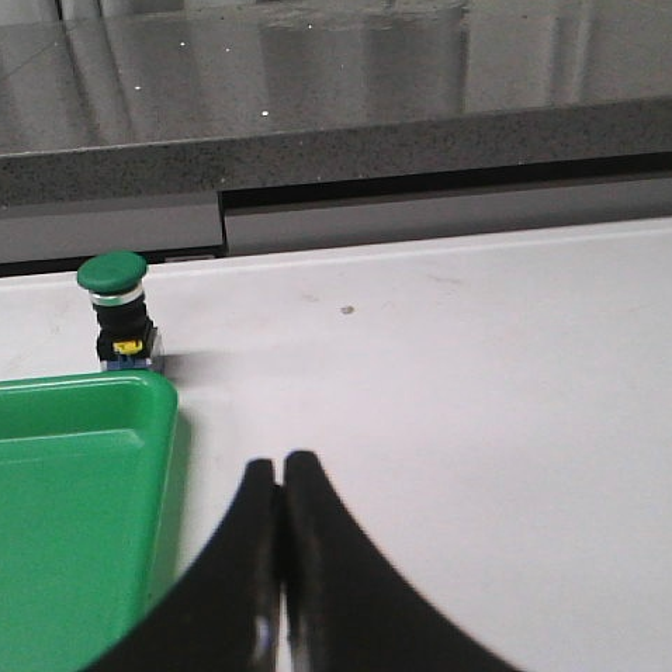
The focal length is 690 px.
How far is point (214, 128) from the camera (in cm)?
50.4
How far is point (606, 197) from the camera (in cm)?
53.9
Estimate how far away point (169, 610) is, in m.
0.07
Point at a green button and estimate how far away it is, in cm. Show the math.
Location: (113, 272)
Opposite edges: (78, 273), (145, 273)
Span in the image = 145 - 78 = 67 px
True span ~ 3.6 cm
Depth = focal length * true span / span in the image = 690 * 3.6 / 67 = 37.1 cm
